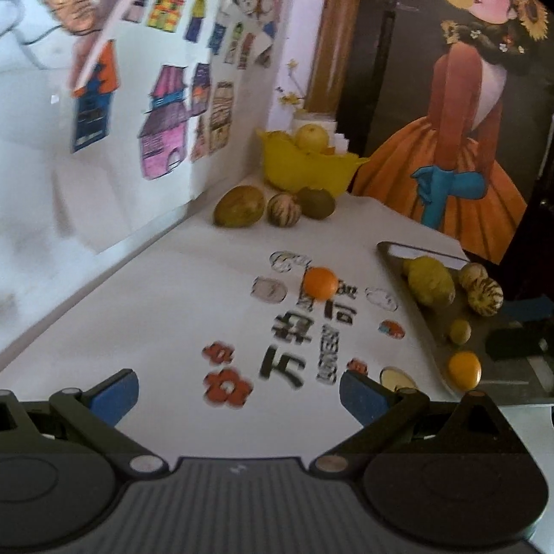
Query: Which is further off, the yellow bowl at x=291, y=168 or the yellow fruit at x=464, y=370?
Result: yellow bowl
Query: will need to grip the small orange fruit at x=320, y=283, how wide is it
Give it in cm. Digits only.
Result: 3.4
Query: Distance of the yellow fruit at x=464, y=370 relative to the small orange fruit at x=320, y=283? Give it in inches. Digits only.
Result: 6.1
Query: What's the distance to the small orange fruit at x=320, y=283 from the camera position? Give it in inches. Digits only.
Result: 11.2
